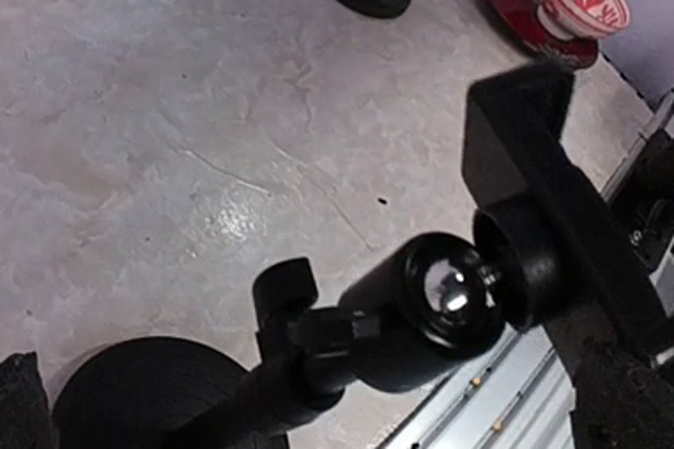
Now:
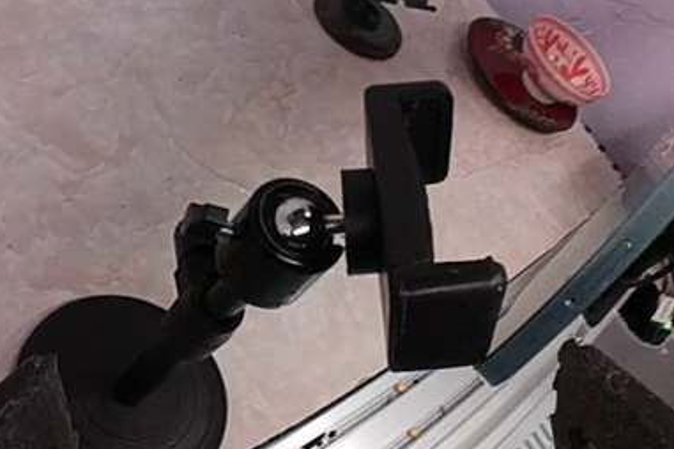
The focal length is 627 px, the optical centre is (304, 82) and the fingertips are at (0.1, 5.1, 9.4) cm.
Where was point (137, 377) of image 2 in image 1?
[191, 434]
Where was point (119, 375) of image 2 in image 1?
[168, 431]
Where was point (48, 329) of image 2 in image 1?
[76, 388]
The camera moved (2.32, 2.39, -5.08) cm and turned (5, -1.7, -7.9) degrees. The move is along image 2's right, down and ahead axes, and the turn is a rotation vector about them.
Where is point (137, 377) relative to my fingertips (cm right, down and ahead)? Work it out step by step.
Same point in image 1: (191, 434)
Lens distortion: too large to triangulate
Depth by eye ≈ 25.3 cm
Right of the camera ≈ -7.5 cm
Down from the camera ≈ 13.3 cm
From the fingertips = (right, down, depth) - fingertips = (-7.5, 13.3, 25.3) - (0.1, 5.1, 9.4) = (-7.6, 8.2, 15.9) cm
Would closing now pinch that exact spot? no
